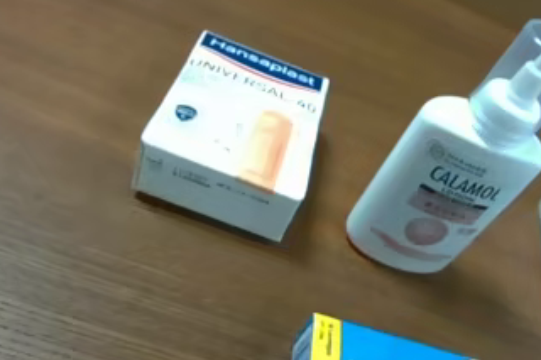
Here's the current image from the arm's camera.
The physical width of the white Hansaplast box seen at (x=227, y=149) comes out to 7.8 cm.
Relative to the camera, the white Hansaplast box seen at (x=227, y=149) sits at a depth of 26.1 cm.
